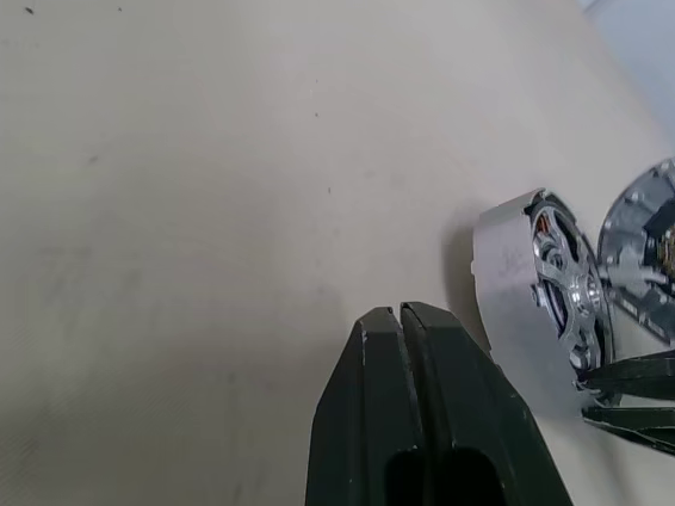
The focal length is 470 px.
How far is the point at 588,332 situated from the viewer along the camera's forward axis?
173 millimetres

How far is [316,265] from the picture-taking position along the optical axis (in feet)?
0.486

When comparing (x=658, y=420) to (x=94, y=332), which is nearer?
(x=94, y=332)

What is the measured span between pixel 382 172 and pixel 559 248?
7.7 centimetres

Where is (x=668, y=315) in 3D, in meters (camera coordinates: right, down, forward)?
(0.134, 0.026, 0.187)

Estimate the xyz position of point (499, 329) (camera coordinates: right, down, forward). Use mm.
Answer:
(59, 28, 170)

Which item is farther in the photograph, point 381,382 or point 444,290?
point 444,290

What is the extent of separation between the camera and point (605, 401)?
0.164m

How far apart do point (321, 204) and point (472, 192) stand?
10.2cm

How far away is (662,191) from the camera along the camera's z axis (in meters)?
0.196

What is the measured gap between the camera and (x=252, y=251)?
5.34 inches

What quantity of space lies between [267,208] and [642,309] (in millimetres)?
162

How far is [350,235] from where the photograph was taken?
0.164 meters

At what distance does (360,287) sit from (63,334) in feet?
0.283

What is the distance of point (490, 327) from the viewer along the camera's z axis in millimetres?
172

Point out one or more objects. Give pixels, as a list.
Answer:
- beige tabletop [203,216]

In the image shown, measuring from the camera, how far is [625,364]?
159 mm

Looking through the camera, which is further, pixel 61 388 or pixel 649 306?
pixel 649 306
